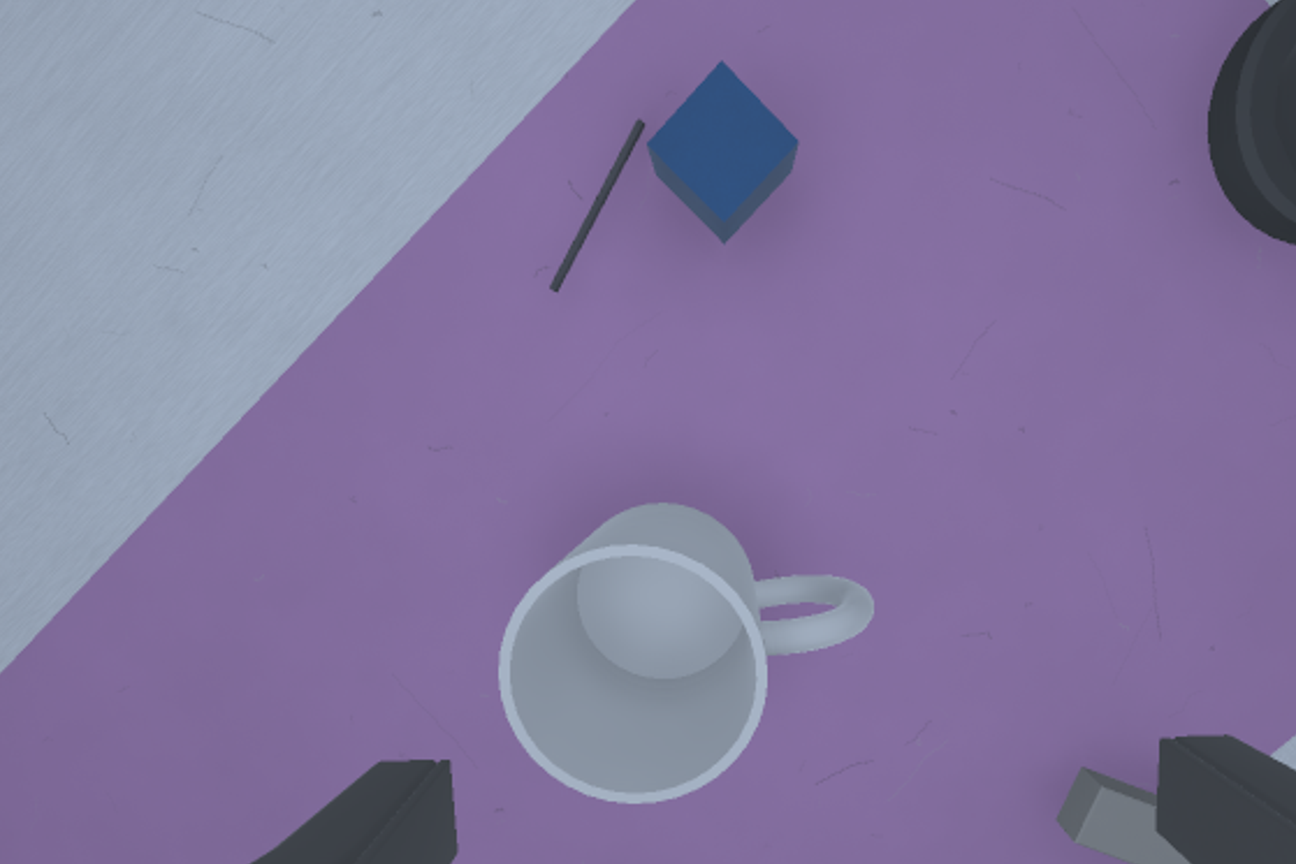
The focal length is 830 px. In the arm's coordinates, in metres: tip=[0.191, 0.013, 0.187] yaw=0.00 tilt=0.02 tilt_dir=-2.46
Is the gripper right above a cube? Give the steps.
Cube: at (722, 151)
Going straight down, the gripper lands at: (754, 543)
Error right in the picture: about -0.009 m
Error up in the picture: about 0.134 m
Picture right, in the arm's axes = (cos(yaw), sin(yaw)) = (cos(0.00), sin(0.00)) = (1.000, 0.000)
Picture up, in the arm's axes = (-sin(yaw), cos(yaw)) = (0.000, 1.000)
Move = error right * picture right + error up * picture up = -0.009 * (1.000, 0.000) + 0.134 * (0.000, 1.000) = (-0.009, 0.134) m
New position = tip + move = (0.191, 0.013) + (-0.009, 0.134) = (0.182, 0.147) m
Length of the move = sqrt((-0.009)^2 + 0.134^2) = 0.134 m
Lined up (within 0.02 m)? 0.134 >= 0.02, so no
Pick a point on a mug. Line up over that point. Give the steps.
Mug: at (654, 654)
Going straight down, the gripper lands at: (754, 543)
Error right in the picture: about -0.041 m
Error up in the picture: about -0.043 m
Picture right, in the arm's axes = (cos(yaw), sin(yaw)) = (cos(0.00), sin(0.00)) = (1.000, 0.000)
Picture up, in the arm's axes = (-sin(yaw), cos(yaw)) = (0.000, 1.000)
Move = error right * picture right + error up * picture up = -0.041 * (1.000, 0.000) + (-0.043) * (0.000, 1.000) = (-0.041, -0.043) m
New position = tip + move = (0.191, 0.013) + (-0.041, -0.043) = (0.150, -0.030) m
Length of the move = sqrt((-0.041)^2 + (-0.043)^2) = 0.059 m
Lined up before moving (within 0.02 m)? 0.059 >= 0.02, so no
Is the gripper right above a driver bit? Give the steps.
Driver bit: at (596, 204)
Going straight down, the gripper lands at: (754, 543)
Error right in the picture: about -0.055 m
Error up in the picture: about 0.126 m
Picture right, in the arm's axes = (cos(yaw), sin(yaw)) = (cos(0.00), sin(0.00)) = (1.000, 0.000)
Picture up, in the arm's axes = (-sin(yaw), cos(yaw)) = (0.000, 1.000)
Move = error right * picture right + error up * picture up = -0.055 * (1.000, 0.000) + 0.126 * (0.000, 1.000) = (-0.055, 0.126) m
New position = tip + move = (0.191, 0.013) + (-0.055, 0.126) = (0.136, 0.139) m
Length of the move = sqrt((-0.055)^2 + 0.126^2) = 0.137 m
Lined up (within 0.02 m)? 0.137 >= 0.02, so no
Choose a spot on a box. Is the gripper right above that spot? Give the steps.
Box: at (1123, 828)
Going straight down, the gripper lands at: (754, 543)
Error right in the picture: about 0.139 m
Error up in the picture: about -0.112 m
Picture right, in the arm's axes = (cos(yaw), sin(yaw)) = (cos(0.00), sin(0.00)) = (1.000, 0.000)
Picture up, in the arm's axes = (-sin(yaw), cos(yaw)) = (0.000, 1.000)
Move = error right * picture right + error up * picture up = 0.139 * (1.000, 0.000) + (-0.112) * (0.000, 1.000) = (0.139, -0.112) m
New position = tip + move = (0.191, 0.013) + (0.139, -0.112) = (0.330, -0.099) m
Length of the move = sqrt(0.139^2 + (-0.112)^2) = 0.179 m
Lined up (within 0.02 m)? 0.179 >= 0.02, so no
